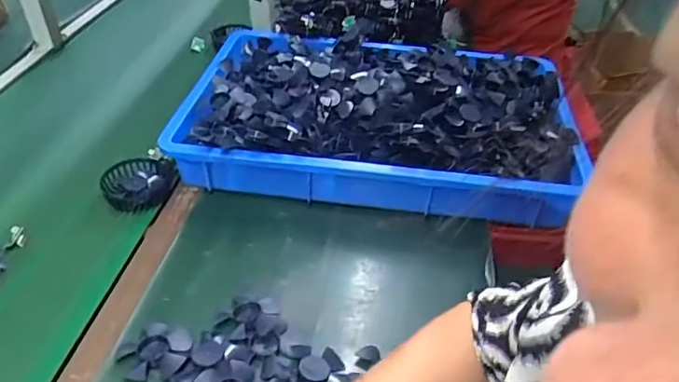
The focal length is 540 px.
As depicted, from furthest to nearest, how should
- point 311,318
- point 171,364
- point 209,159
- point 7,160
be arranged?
point 7,160, point 209,159, point 311,318, point 171,364

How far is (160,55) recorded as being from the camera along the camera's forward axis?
126.3 cm

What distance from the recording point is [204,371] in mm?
521

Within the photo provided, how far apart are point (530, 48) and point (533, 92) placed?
45.0 cm

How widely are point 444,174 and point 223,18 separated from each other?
68.4cm

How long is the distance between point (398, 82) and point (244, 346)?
435 millimetres

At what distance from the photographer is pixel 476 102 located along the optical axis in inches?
29.63

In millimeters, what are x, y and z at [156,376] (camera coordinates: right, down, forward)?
(-182, 185, 534)

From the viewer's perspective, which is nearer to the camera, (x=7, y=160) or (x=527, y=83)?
(x=527, y=83)

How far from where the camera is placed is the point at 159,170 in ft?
2.508

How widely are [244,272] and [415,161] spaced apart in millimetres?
254

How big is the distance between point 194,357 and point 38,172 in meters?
0.734

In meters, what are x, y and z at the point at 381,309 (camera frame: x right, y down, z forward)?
(0.048, 0.135, 0.610)

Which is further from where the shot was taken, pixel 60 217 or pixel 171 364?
pixel 60 217

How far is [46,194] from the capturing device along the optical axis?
108.5cm

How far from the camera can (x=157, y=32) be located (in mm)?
1199

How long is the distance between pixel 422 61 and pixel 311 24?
242 millimetres

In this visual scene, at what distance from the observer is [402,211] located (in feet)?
2.392

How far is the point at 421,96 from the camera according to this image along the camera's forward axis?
0.764m

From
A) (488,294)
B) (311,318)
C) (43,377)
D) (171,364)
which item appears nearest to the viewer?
(488,294)

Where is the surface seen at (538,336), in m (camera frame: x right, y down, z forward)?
(0.120, 0.088, 0.323)

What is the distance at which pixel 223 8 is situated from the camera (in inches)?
43.78

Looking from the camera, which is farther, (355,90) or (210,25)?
(210,25)
